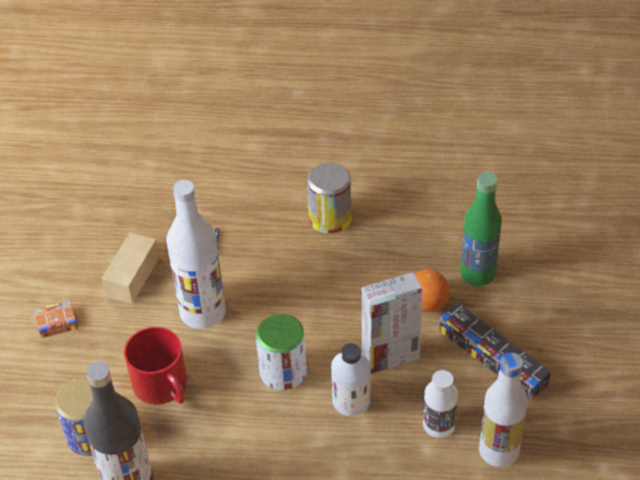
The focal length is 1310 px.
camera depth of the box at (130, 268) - 217 centimetres
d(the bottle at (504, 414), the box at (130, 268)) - 69 centimetres
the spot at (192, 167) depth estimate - 239 centimetres
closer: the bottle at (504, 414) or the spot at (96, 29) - the bottle at (504, 414)
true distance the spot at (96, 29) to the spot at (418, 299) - 104 centimetres
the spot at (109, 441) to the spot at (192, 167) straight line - 72 centimetres
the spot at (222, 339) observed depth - 213 centimetres
